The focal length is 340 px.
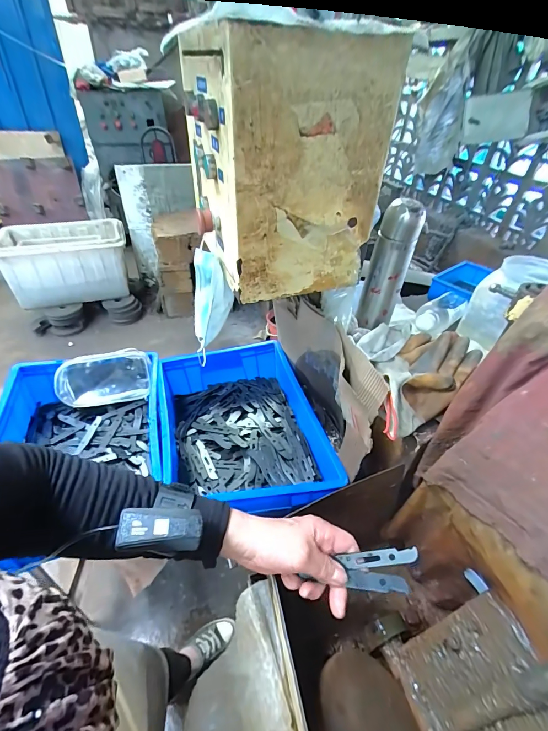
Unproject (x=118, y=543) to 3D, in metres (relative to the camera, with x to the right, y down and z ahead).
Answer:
(-0.131, 0.150, 0.288)

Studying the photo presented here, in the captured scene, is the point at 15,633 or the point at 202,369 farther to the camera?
the point at 202,369

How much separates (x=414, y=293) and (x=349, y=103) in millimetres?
573

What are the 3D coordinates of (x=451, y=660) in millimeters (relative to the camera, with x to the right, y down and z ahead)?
(204, 338, 392)

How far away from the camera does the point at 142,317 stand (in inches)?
86.15

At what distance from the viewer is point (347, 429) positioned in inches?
22.80

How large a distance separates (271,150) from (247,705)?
65.4cm

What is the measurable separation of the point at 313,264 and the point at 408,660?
0.531m

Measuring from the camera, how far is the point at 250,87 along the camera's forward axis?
342 millimetres

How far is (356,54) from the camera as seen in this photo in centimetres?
35.9

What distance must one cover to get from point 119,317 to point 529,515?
222.7 centimetres

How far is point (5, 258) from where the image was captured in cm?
174.1

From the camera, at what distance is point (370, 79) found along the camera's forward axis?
36.9cm

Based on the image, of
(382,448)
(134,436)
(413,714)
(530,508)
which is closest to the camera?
(530,508)

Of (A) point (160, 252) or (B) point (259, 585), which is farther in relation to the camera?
(A) point (160, 252)

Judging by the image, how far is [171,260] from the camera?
6.600 feet

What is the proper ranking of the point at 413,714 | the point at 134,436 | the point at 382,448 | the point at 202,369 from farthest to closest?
the point at 202,369 > the point at 134,436 > the point at 382,448 > the point at 413,714

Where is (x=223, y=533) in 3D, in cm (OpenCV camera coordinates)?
(-5.1, 16.7, 33.9)

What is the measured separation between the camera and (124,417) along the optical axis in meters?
0.776

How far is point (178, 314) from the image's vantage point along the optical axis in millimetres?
2164

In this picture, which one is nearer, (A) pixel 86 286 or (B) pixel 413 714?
(B) pixel 413 714

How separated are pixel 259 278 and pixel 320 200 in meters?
0.126

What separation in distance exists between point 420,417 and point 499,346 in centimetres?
13.9
